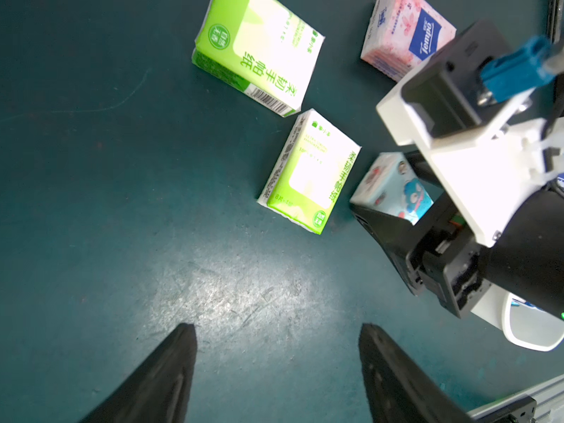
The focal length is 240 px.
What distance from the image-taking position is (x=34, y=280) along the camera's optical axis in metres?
0.140

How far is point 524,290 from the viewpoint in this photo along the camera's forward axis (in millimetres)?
122

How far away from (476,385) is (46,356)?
50.6 centimetres

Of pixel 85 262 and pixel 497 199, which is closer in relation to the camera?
pixel 497 199

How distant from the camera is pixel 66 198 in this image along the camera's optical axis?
140 mm

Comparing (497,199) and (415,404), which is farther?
(497,199)

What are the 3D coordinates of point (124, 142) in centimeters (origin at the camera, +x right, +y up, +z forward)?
(-9.9, 4.1, 14.7)

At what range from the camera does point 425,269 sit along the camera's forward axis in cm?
14.4

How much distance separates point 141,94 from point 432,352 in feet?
1.299

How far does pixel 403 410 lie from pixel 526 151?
13.0cm

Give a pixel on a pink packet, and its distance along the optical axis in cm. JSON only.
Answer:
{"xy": [407, 36], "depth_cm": 18.3}

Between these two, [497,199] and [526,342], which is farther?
[526,342]

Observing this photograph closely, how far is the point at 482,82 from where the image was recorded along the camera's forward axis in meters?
0.095

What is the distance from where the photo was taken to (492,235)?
4.83 inches

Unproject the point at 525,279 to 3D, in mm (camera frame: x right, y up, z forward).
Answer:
(121, -32, 119)

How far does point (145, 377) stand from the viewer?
68 mm

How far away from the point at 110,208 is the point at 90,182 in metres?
0.018

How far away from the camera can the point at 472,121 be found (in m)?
0.094
